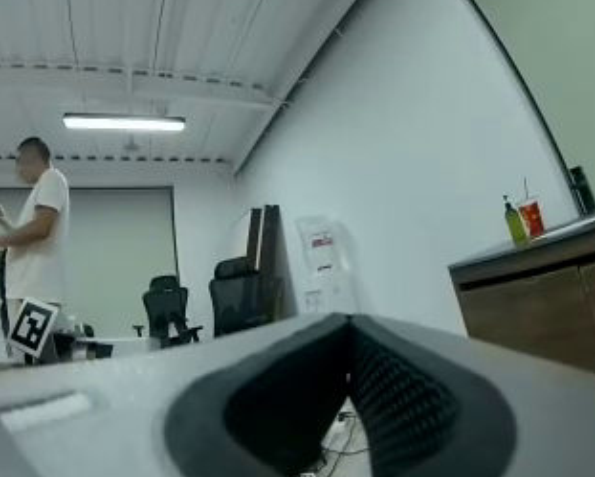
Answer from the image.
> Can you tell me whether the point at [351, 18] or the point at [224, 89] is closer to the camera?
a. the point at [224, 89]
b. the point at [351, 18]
b
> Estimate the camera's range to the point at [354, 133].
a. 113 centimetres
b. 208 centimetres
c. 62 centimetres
b
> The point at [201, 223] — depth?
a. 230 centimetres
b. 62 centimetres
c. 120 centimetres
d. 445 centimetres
d
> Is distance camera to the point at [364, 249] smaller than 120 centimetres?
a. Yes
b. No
b
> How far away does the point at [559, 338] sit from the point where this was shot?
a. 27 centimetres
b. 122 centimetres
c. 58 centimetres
c
